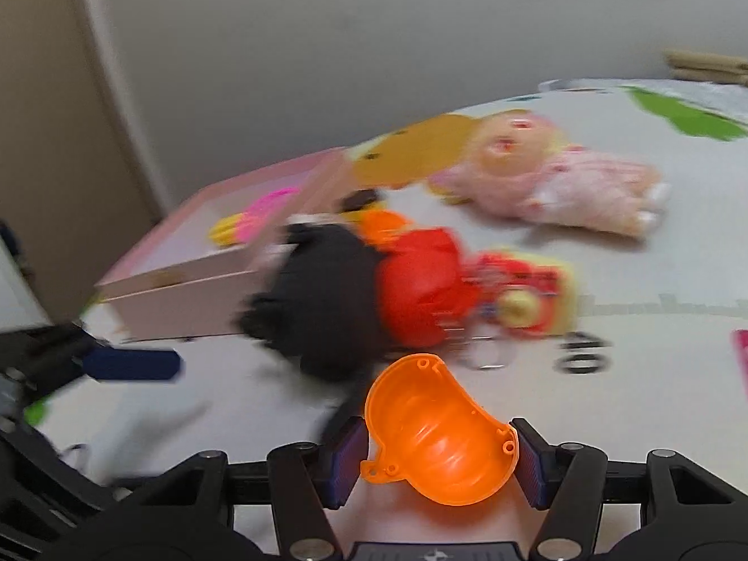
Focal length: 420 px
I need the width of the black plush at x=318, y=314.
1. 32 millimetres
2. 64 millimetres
2
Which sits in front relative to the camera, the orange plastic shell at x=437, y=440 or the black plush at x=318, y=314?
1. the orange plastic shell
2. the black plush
1
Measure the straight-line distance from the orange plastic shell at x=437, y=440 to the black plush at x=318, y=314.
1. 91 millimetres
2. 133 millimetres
1
